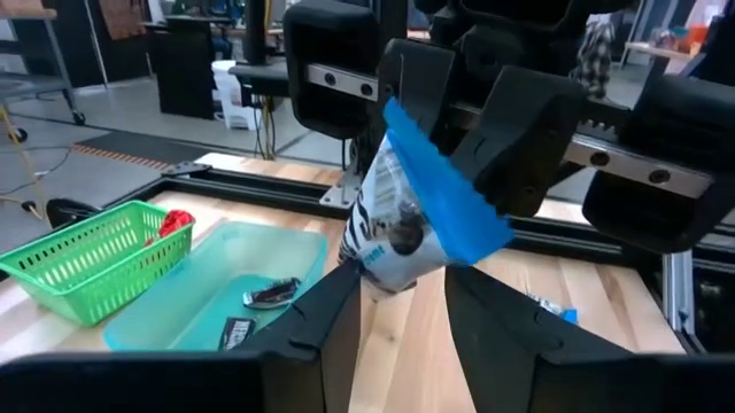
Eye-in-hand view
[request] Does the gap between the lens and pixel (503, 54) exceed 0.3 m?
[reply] No.
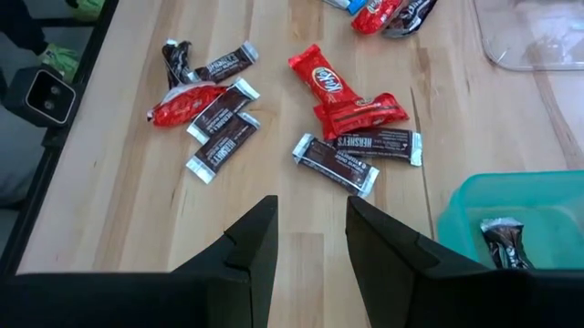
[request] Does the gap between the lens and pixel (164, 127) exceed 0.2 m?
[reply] Yes.
